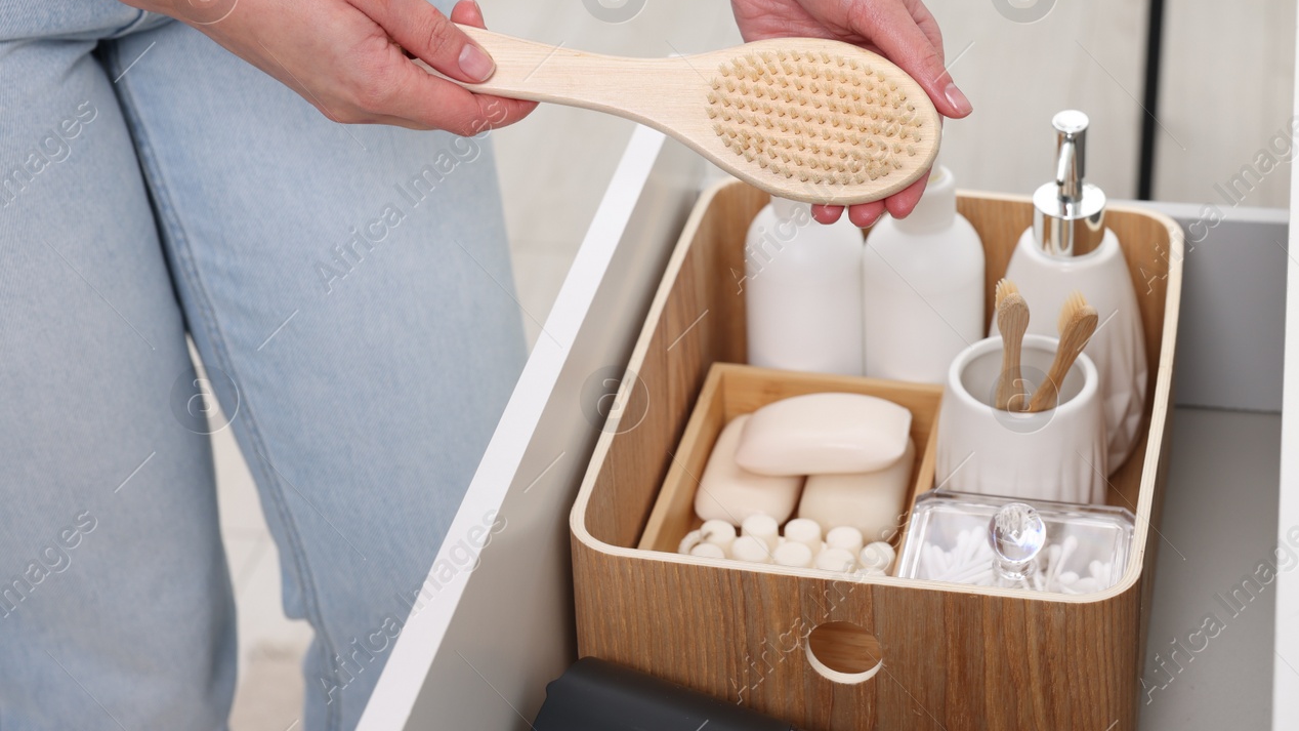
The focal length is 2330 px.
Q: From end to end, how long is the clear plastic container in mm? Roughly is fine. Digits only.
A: 94
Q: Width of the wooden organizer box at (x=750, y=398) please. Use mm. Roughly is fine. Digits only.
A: 131
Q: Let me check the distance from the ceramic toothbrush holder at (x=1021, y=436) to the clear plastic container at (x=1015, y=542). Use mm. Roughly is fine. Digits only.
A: 51
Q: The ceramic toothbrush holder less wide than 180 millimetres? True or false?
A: true
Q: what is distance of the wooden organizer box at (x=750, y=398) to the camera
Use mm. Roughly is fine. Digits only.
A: 1101
